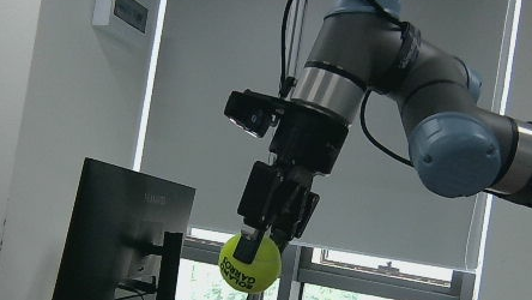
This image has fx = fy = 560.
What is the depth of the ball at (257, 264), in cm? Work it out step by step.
True span: about 7.0 cm
Endpoints: (218, 261), (280, 267)
Span in the image = sqrt((280 - 218)^2 + (267 - 261)^2) = 62 px
Distance = focal length * true span / span in the image = 560 * 7.0 / 62 = 63.2 cm
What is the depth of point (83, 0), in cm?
229.4
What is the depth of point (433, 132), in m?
0.527
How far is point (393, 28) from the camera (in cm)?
58.6
